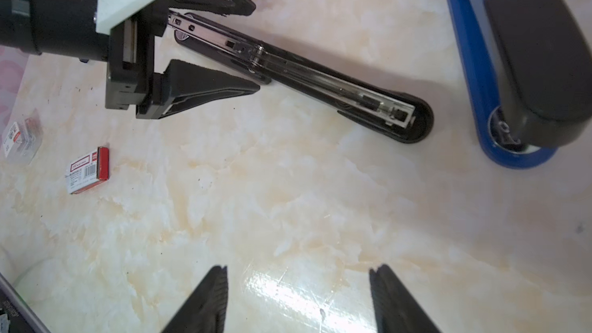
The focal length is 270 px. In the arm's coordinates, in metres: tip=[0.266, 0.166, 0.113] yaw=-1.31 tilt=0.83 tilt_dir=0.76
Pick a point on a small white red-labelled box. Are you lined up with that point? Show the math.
Small white red-labelled box: at (87, 172)
Going straight down, the gripper lands at: (365, 238)
Offset right in the picture ~ -0.337 m
Offset up in the picture ~ 0.057 m
Picture right, in the arm's axes = (cos(yaw), sin(yaw)) = (cos(-1.31), sin(-1.31)) = (0.258, -0.966)
Picture up, in the arm's axes = (-sin(yaw), cos(yaw)) = (0.966, 0.258)
Move = offset right * picture right + offset up * picture up = -0.337 * (0.258, -0.966) + 0.057 * (0.966, 0.258) = (-0.032, 0.340) m
New position = tip + move = (0.266, 0.166) + (-0.032, 0.340) = (0.234, 0.506) m
Distance to move = sqrt((-0.032)**2 + 0.340**2) = 0.342 m
Lined up (within 0.02 m)? 0.342 >= 0.02, so no
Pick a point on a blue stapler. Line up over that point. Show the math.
Blue stapler: at (532, 75)
Going straight down, the gripper lands at: (365, 238)
Offset right in the picture ~ 0.087 m
Offset up in the picture ~ 0.071 m
Picture right, in the arm's axes = (cos(yaw), sin(yaw)) = (cos(-1.31), sin(-1.31)) = (0.258, -0.966)
Picture up, in the arm's axes = (-sin(yaw), cos(yaw)) = (0.966, 0.258)
Move = offset right * picture right + offset up * picture up = 0.087 * (0.258, -0.966) + 0.071 * (0.966, 0.258) = (0.091, -0.066) m
New position = tip + move = (0.266, 0.166) + (0.091, -0.066) = (0.357, 0.100) m
Distance to move = sqrt(0.091**2 + (-0.066)**2) = 0.112 m
Already lined up (within 0.02 m)? 0.112 >= 0.02, so no
